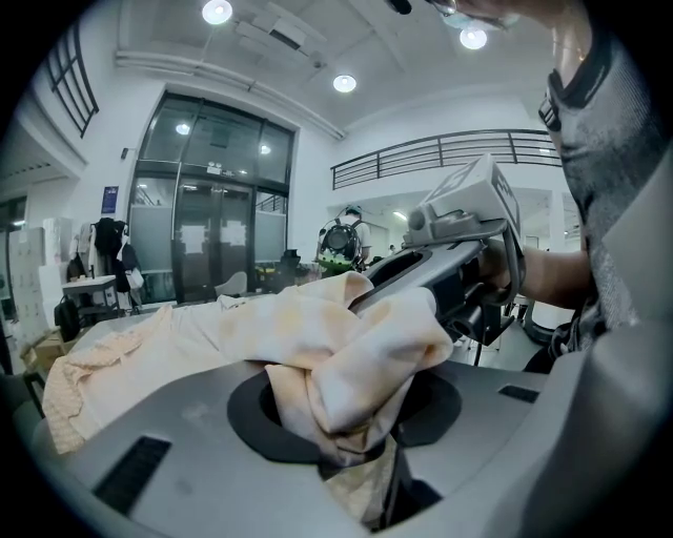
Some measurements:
Give me the depth of the point at (287, 230). Measure in m. -> Maybe 3.98 m.
What's the distance from my viewpoint to the point at (283, 222)? Measure in m. -> It's about 3.95 m away.
Which is closest to the camera between the point at (243, 199) and the point at (242, 293)? -> The point at (242, 293), it seems.
Please tell me the depth of the point at (233, 153) as seen from the camera. Measure in m. -> 2.71 m or so.
